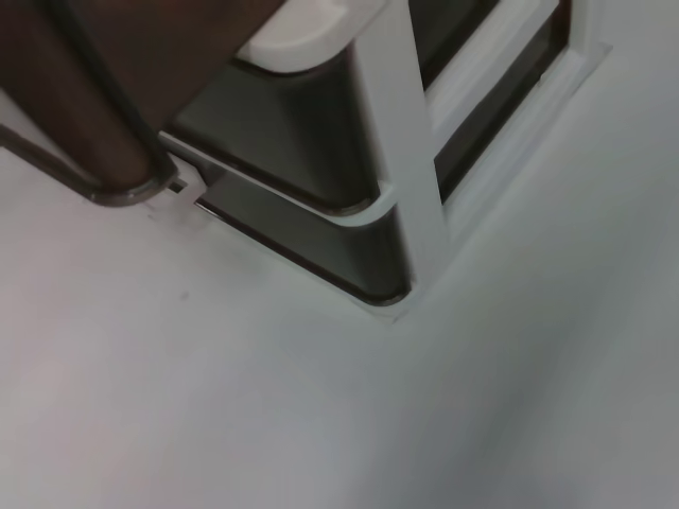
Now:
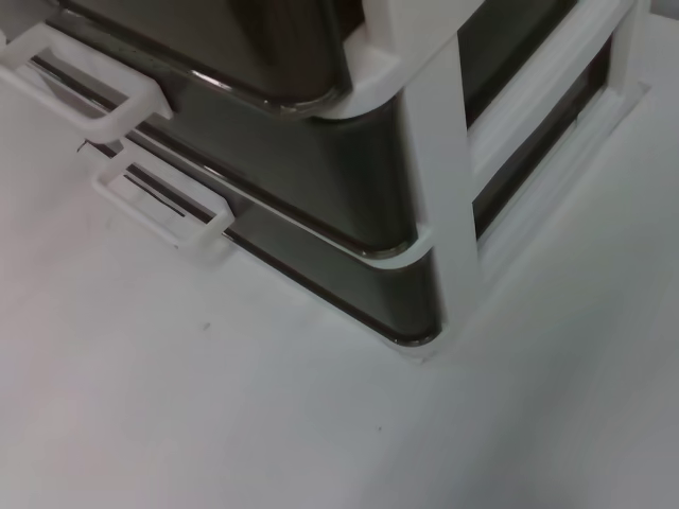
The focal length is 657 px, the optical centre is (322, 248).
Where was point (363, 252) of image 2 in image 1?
[328, 211]
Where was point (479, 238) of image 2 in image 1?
[445, 199]
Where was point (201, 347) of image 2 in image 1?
[177, 315]
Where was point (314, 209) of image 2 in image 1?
[278, 169]
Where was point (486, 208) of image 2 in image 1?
[452, 171]
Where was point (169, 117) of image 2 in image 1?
hidden
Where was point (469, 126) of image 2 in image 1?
[426, 86]
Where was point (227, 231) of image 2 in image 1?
[200, 201]
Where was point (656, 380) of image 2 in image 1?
[617, 329]
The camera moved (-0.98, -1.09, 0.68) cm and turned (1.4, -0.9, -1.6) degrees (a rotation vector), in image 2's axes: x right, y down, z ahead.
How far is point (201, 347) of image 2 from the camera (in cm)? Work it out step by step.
Match in image 1: (177, 315)
Lens distortion: small
Without the rotation = (177, 315) rotated by (-1.4, 0.9, 1.6) degrees = (185, 327)
Parallax in y = 327 - 347 = -20 px
Pixels from centre = 327 - 248 = 79 px
Depth = (focal length * move down - pixels from centre * move ahead) / parallax = (657 * (-1.09) - 79 * 0.68) / (-20) = (-716.13 - 53.72) / (-20) = -769.85 / (-20) = 38.5 cm
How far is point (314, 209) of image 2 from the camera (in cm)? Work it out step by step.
Match in image 1: (278, 169)
Lens distortion: small
Without the rotation = (278, 169) rotated by (-1.4, 0.9, 1.6) degrees = (290, 184)
Parallax in y = 184 - 209 = -25 px
Pixels from centre = 184 - 248 = -64 px
Depth = (focal length * move down - pixels from centre * move ahead) / parallax = (657 * (-1.09) - (-64) * 0.68) / (-25) = (-716.13 - (-43.52)) / (-25) = -672.61 / (-25) = 26.9 cm
